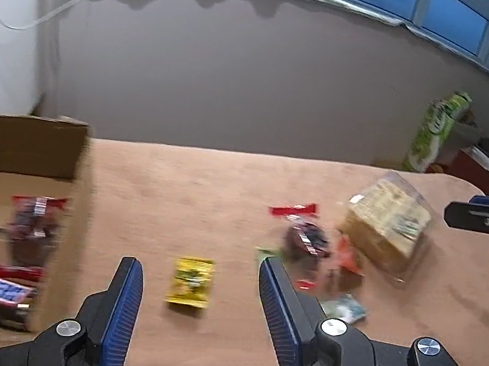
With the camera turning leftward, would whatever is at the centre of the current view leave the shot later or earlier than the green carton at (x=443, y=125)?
later

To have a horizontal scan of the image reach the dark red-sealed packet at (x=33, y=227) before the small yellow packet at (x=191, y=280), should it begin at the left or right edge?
left

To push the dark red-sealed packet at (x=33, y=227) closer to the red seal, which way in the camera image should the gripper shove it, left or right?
right

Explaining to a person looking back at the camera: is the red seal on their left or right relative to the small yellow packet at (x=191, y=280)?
left

